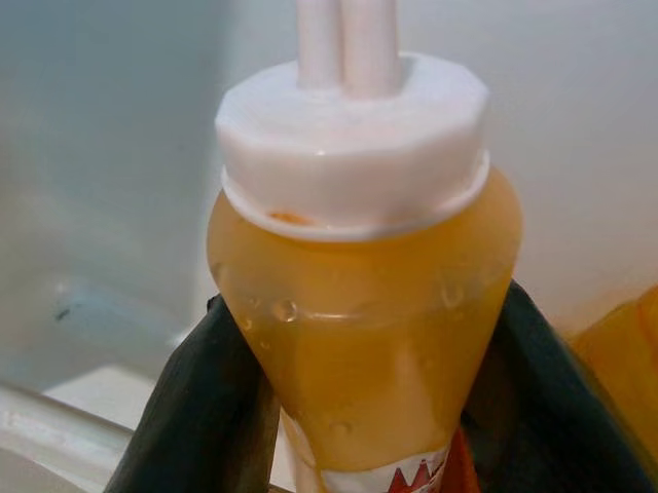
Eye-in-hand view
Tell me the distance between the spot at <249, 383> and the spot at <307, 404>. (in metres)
0.010 m
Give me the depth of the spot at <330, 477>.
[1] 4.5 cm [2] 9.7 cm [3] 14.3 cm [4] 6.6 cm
[4] 6.6 cm
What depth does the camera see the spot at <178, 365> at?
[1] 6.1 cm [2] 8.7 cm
[1] 6.1 cm
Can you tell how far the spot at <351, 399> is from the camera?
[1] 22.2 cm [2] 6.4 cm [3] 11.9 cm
[2] 6.4 cm
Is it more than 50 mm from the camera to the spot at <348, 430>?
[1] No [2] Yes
[2] Yes
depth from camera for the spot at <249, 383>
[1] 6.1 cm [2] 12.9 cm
[1] 6.1 cm
